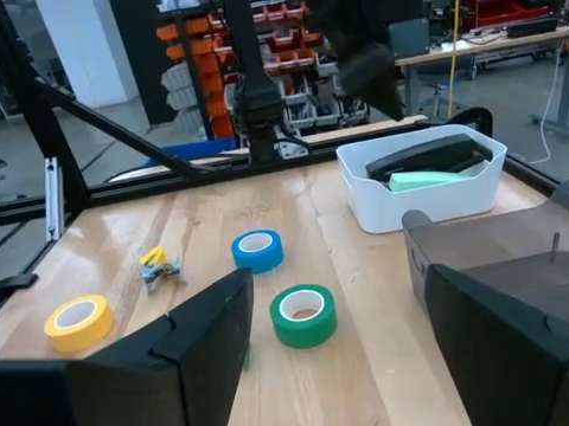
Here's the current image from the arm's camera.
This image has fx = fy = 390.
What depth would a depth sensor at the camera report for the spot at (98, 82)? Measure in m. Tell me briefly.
The camera sees the spot at (98, 82) at a depth of 5.14 meters.

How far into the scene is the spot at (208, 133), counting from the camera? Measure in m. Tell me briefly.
The z-distance from the camera to the spot at (208, 133) is 2.71 meters.

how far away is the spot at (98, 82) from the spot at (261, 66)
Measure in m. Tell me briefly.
Measured point to point, the spot at (261, 66) and the spot at (98, 82) are 5.29 meters apart.

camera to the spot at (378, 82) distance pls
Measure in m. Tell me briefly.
From the viewpoint of this photo, the spot at (378, 82) is 0.42 meters away.

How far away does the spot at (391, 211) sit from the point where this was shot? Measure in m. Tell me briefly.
From the lens, the spot at (391, 211) is about 0.47 meters away.

